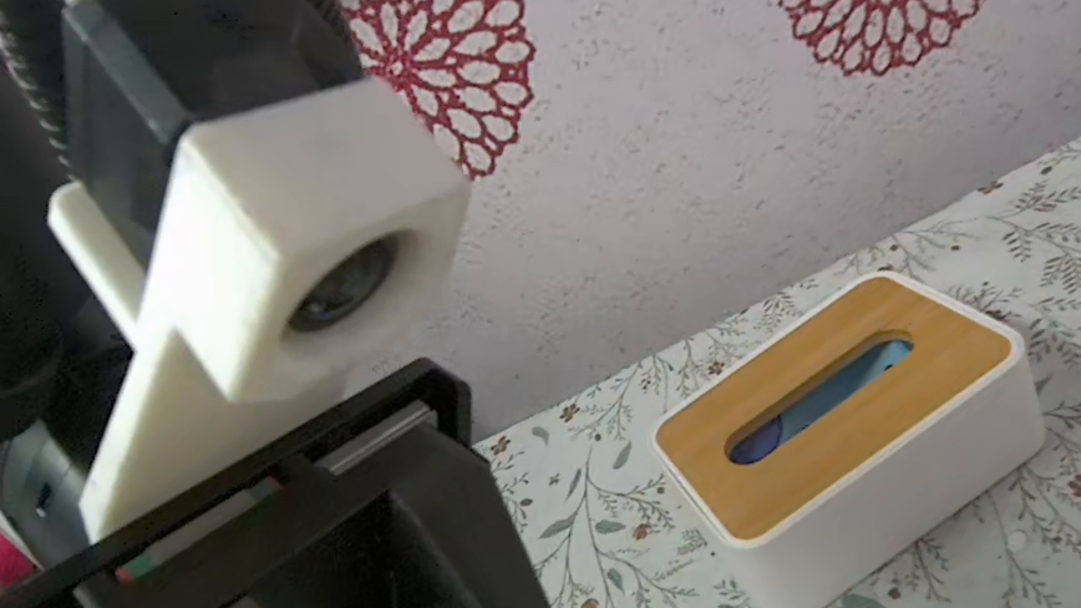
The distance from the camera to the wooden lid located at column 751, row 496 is 43.2 centimetres.
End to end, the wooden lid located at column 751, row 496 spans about 17.3 centimetres.
